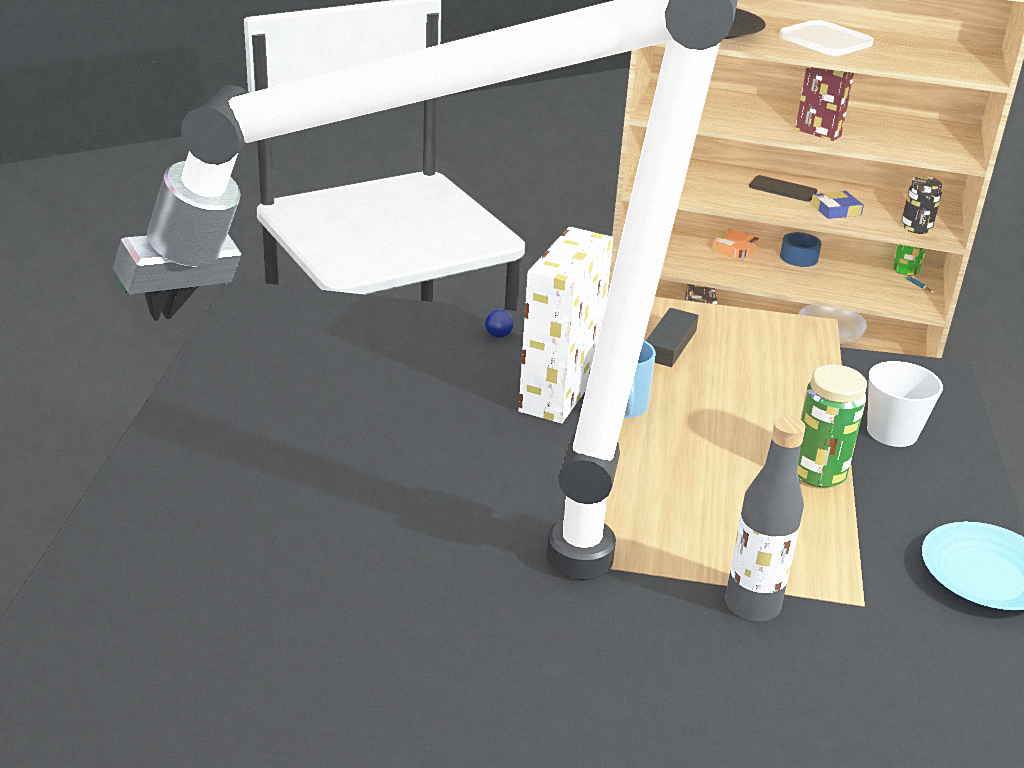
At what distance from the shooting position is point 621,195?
3.01m

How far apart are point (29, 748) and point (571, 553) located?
1.846 ft

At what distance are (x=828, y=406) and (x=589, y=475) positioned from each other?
339 millimetres

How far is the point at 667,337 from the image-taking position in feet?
5.86

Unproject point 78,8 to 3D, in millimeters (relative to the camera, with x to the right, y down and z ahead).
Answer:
(-1268, -1098, 3780)

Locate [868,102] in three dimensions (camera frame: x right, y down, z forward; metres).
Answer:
(0.838, -0.662, 3.038)

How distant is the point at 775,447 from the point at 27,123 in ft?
10.60

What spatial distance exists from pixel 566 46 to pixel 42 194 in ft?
9.84

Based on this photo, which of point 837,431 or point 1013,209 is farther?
point 1013,209

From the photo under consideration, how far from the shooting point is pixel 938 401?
1736mm

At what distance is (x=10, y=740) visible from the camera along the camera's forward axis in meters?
1.18

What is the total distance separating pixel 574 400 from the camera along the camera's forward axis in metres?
1.67

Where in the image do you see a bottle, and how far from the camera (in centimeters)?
(768, 528), 129.0 centimeters

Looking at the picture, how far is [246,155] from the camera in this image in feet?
13.26

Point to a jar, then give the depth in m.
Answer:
(830,424), 1.503 m

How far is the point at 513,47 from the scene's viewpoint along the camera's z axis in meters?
1.11

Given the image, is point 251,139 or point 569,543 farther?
point 569,543

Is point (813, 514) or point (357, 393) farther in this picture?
point (357, 393)

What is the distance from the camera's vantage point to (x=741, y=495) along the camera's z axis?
1.54 metres
